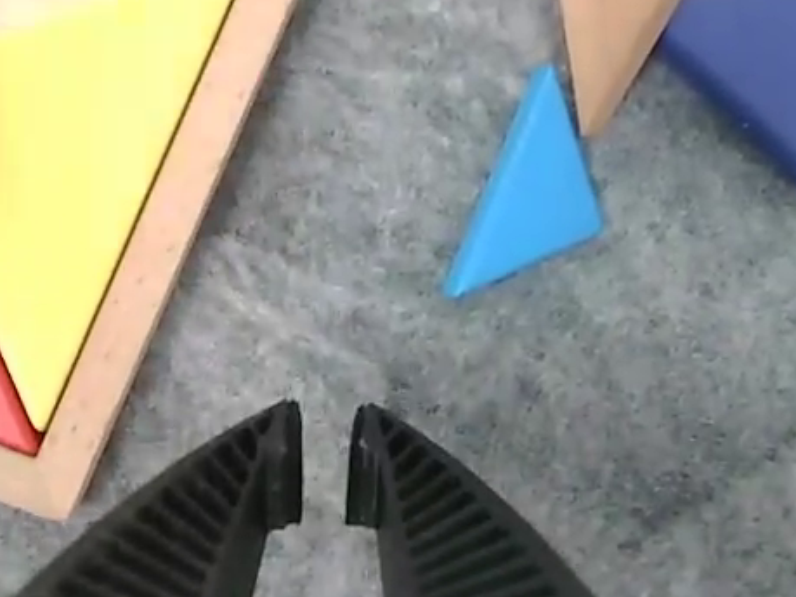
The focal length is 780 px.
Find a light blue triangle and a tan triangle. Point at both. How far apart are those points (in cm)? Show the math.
Light blue triangle: pixel (531, 191), depth ≈ 15.2 cm
Tan triangle: pixel (609, 0), depth ≈ 15.1 cm
Difference in the image plane ≈ 3.9 cm
Depth difference = 15.2 - 15.1 = 0.1 cm
Total distance = sqrt(difference in the image plane^2 + depth difference^2) = sqrt(3.9^2 + 0.1^2) = 3.9 cm
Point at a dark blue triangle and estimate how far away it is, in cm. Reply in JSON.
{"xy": [782, 70], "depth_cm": 15.8}
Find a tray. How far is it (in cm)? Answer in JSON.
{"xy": [163, 240], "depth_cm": 14.6}
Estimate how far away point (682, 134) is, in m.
0.165
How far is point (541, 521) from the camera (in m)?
0.164
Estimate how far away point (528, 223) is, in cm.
15.3
